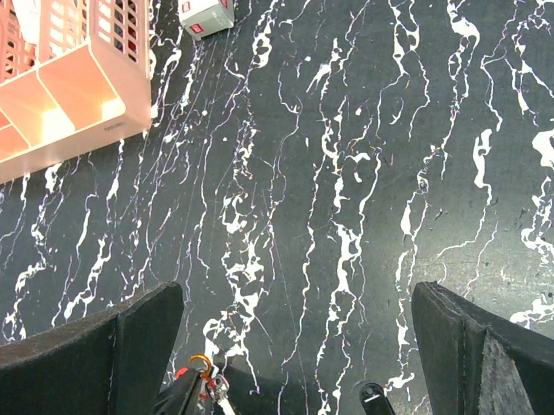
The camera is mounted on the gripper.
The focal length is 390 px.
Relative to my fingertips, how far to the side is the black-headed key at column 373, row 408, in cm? right by 5.6
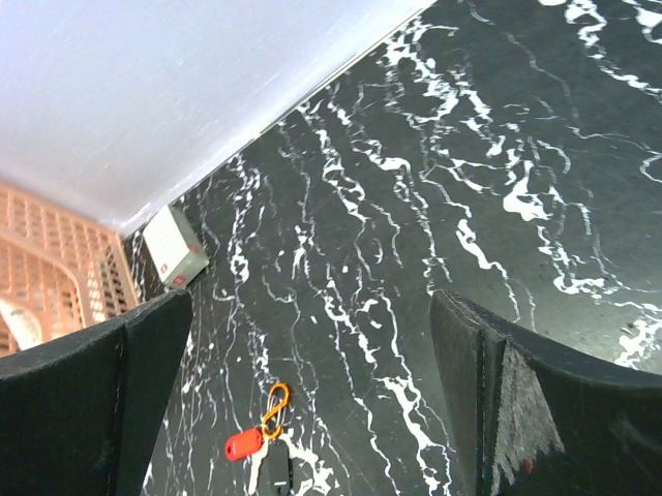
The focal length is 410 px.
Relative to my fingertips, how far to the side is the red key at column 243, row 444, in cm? left by 7.8
